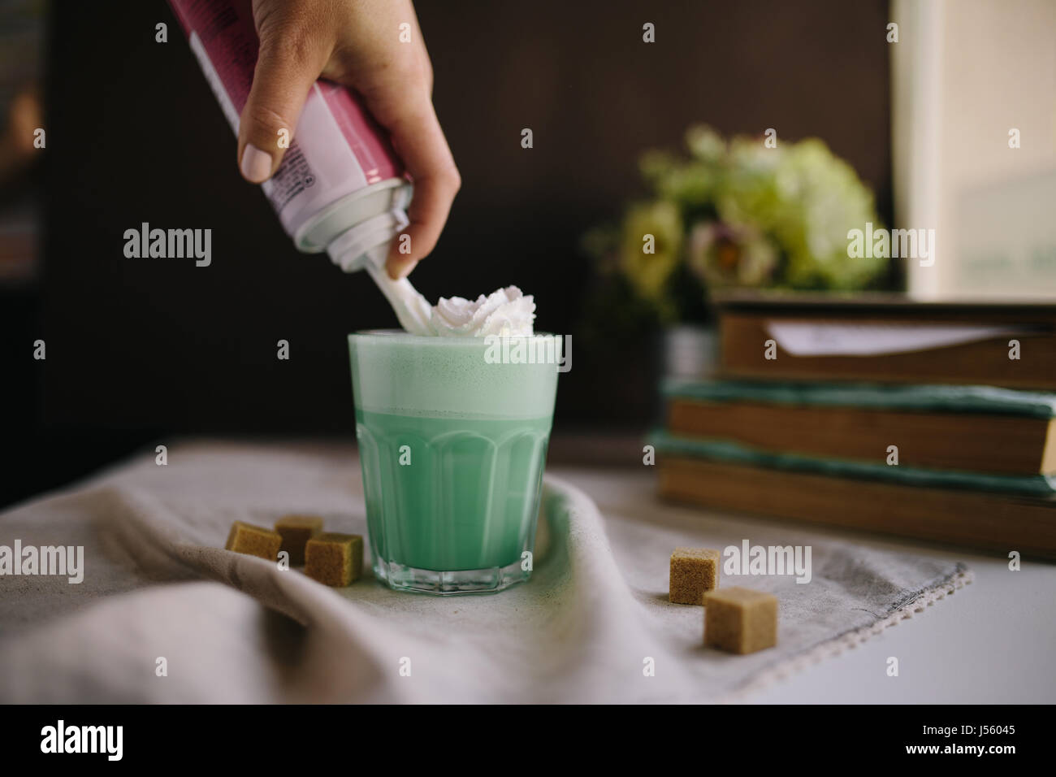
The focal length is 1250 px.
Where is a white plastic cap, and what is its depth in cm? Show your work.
Location: (366, 241)
Endpoints: (334, 262), (405, 215)
Apparent span = sqrt((405 - 334)^2 + (262 - 215)^2) = 85 px
True span ≈ 3.5 cm
Distance from the camera = focal length * true span / apparent span = 1250 * 3.5 / 85 = 51.5 cm
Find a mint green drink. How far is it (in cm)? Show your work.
Location: (452, 457)
Endpoints: (447, 338), (456, 592)
Apparent span = sqrt((456 - 447)^2 + (592 - 338)^2) = 254 px
True span ≈ 10.0 cm
Distance from the camera = focal length * true span / apparent span = 1250 * 10.0 / 254 = 49.2 cm
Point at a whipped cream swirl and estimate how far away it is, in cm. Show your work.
Location: (460, 312)
Endpoints: (390, 301), (534, 320)
Apparent span = sqrt((534 - 390)^2 + (320 - 301)^2) = 145 px
True span ≈ 5.7 cm
Distance from the camera = focal length * true span / apparent span = 1250 * 5.7 / 145 = 49.1 cm
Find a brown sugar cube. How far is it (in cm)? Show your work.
Location: (740, 619)
Endpoints: (704, 615), (776, 624)
Apparent span = sqrt((776 - 704)^2 + (624 - 615)^2) = 73 px
True span ≈ 2.5 cm
Distance from the camera = focal length * true span / apparent span = 1250 * 2.5 / 73 = 42.8 cm
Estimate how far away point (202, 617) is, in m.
0.407
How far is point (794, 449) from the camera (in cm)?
63.3
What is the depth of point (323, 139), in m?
0.497
